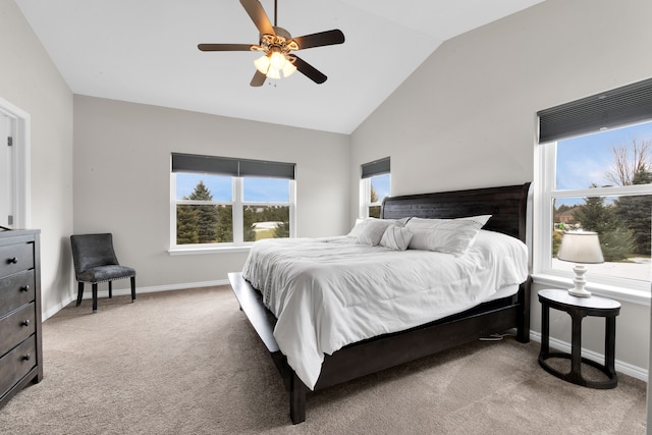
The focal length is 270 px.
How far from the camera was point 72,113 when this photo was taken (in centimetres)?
357

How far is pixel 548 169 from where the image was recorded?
2.56 meters

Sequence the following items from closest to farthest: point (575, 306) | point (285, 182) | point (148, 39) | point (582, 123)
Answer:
point (575, 306), point (582, 123), point (148, 39), point (285, 182)

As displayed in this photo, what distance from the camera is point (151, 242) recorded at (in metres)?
3.98

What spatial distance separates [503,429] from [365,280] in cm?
107

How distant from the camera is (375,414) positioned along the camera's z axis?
160 centimetres

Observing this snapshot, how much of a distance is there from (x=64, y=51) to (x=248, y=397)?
3.98 m

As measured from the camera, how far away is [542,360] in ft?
6.98

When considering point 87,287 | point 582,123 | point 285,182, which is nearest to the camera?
point 582,123

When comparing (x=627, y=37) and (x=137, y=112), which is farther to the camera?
(x=137, y=112)

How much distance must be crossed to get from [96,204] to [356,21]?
13.2 feet

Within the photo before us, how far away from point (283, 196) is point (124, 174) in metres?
2.35

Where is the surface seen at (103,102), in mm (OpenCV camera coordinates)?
(-3030, -1567, 3713)

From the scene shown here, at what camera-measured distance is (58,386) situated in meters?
1.84

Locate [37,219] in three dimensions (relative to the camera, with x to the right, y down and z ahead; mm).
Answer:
(-2994, 21, 2828)

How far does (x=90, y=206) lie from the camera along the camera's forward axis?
3678 mm

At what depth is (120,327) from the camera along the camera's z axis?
2781 mm

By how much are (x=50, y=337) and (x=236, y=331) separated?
1689mm

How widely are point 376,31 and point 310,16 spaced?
791 mm

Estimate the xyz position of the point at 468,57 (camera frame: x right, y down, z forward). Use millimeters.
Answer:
(1605, -1806, 3080)

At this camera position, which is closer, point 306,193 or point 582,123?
point 582,123

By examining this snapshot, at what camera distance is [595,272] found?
2293mm
